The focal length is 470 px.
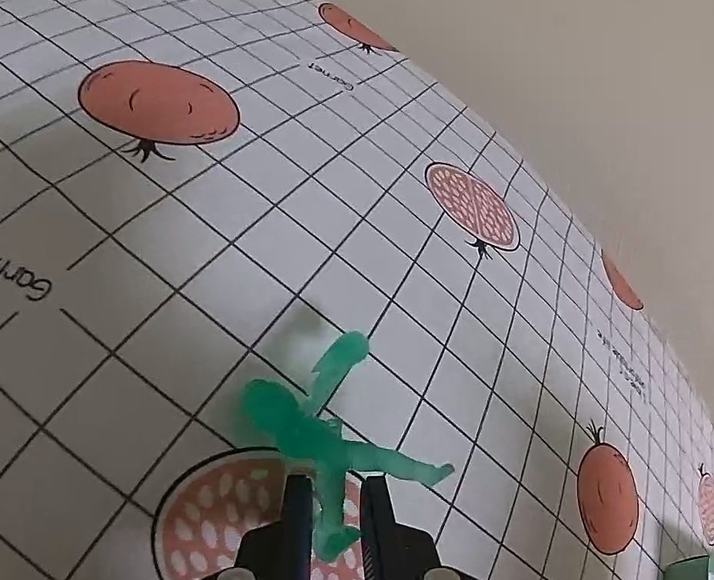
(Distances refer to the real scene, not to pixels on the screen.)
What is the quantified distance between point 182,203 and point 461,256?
0.132 meters

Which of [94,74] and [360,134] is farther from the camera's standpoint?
[360,134]

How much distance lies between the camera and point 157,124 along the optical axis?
0.551 ft

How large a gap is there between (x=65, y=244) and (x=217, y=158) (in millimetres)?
71

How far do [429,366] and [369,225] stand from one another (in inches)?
2.55

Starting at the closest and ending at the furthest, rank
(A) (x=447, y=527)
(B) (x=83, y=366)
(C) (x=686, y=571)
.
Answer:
(B) (x=83, y=366) < (A) (x=447, y=527) < (C) (x=686, y=571)

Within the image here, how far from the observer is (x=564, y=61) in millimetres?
299

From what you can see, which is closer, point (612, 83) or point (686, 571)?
point (686, 571)

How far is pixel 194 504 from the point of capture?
0.105 metres

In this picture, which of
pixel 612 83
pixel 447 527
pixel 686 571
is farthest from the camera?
pixel 612 83

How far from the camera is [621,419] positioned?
24.5 centimetres

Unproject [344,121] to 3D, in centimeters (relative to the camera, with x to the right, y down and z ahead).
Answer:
(-0.5, -8.8, 23.6)

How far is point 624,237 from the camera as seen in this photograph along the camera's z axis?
345 mm

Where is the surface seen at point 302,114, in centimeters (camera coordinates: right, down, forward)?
(-2.5, -8.6, 21.9)

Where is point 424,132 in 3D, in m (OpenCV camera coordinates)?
(0.042, -0.097, 0.278)

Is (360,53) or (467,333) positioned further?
(360,53)

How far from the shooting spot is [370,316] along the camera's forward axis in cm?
17.2

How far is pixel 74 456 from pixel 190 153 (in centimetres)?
11.8

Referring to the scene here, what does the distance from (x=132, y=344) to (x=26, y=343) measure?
0.030 m

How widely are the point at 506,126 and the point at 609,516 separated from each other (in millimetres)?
277

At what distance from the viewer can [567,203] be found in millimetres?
348

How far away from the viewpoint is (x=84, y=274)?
12.1 cm

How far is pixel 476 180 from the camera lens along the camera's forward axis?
28.0 cm
